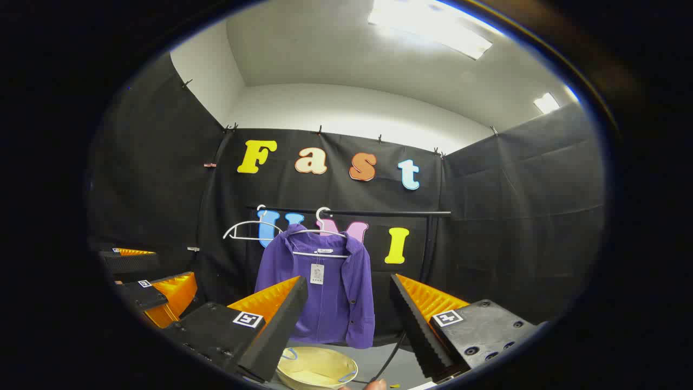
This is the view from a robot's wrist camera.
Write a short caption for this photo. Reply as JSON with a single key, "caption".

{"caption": "A purple garment hangs on a rail in front of a black backdrop with colourful letters"}

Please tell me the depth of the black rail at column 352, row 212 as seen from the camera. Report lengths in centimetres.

57cm.

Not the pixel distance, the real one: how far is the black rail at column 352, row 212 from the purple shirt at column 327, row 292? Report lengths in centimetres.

37cm.

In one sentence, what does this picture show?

A fisheye view past black and orange gripper fingers shows a purple garment on a white hanger, an empty white hanger beside it, a pale yellow basket below, and colourful letters on black fabric behind.

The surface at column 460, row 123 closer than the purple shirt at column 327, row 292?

No.

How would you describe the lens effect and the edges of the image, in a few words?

Fisheye distortion with dark, black edges

